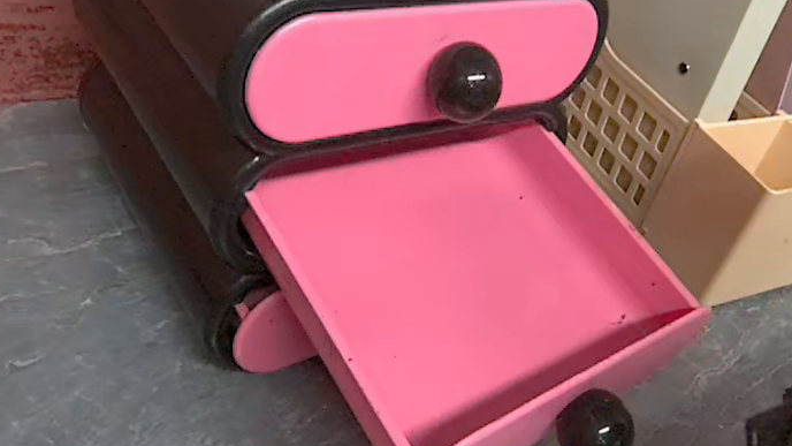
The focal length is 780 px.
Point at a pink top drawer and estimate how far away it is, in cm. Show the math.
Position in the image: (340, 69)
Opposite edges: (413, 4), (430, 122)
Size in the image = √((430 - 413)² + (122 - 4)²) = 119 px
True size ≈ 4.9 cm
Distance = focal length × true size / size in the image = 780 × 4.9 / 119 = 32.1 cm
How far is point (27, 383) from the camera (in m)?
0.347
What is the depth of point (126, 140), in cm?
40.2
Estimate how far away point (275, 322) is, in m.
0.355
